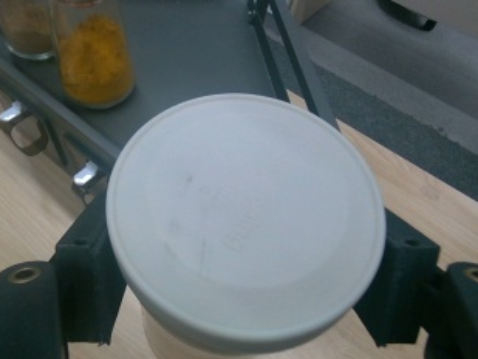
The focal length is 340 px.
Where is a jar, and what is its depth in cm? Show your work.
Position in the image: (96, 68)
Edges: (58, 57), (125, 46)
Span in pixels = sqrt((125 - 58)^2 + (57 - 46)^2) = 68 px
True span: about 5.1 cm
Depth = focal length * true span / span in pixels = 340 * 5.1 / 68 = 25.5 cm
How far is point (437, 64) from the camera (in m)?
1.526
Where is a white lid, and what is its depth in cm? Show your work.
Position in the image: (246, 208)
Edges: (109, 223), (384, 223)
Span in pixels = 384 - 109 = 275 px
True span: about 5.5 cm
Depth = focal length * true span / span in pixels = 340 * 5.5 / 275 = 6.8 cm
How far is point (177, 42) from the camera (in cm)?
34.0
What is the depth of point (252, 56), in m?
0.337
